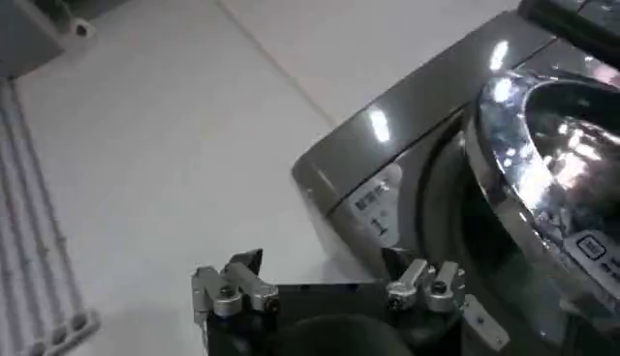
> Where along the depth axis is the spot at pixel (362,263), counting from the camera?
Maybe 61.3 cm.
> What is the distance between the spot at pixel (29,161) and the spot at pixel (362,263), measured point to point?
roughly 198.1 cm
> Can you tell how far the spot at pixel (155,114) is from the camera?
173.7 cm.
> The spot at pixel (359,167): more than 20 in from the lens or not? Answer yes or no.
yes
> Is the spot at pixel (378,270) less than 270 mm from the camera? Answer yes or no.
no
